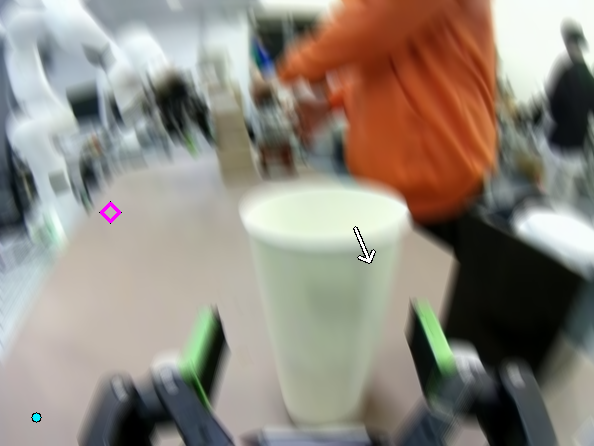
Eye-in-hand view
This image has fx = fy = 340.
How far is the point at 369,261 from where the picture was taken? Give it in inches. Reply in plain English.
The camera sees the point at 369,261 at a depth of 5.9 in.

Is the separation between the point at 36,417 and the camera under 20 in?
yes

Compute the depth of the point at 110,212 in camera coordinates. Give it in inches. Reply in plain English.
The range from the camera to the point at 110,212 is 25.6 in.

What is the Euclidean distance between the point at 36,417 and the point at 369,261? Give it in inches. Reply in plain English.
In the real scene, the point at 36,417 and the point at 369,261 are separated by 12.4 in, point to point.

